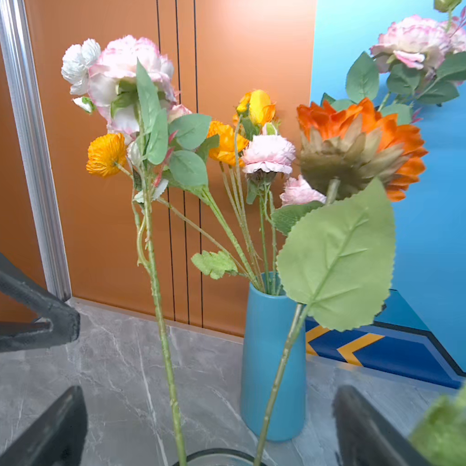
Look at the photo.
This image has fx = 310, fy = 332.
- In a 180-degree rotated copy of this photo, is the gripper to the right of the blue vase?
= yes
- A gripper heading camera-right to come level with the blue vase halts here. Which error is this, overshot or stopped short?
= stopped short
